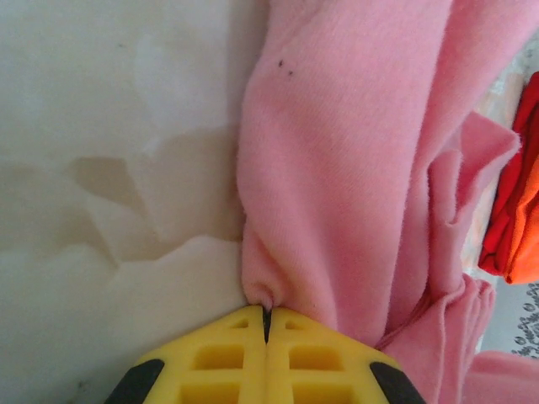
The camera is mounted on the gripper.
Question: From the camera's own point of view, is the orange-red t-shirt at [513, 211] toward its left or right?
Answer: right

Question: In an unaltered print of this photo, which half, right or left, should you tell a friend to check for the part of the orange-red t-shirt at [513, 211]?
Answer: right

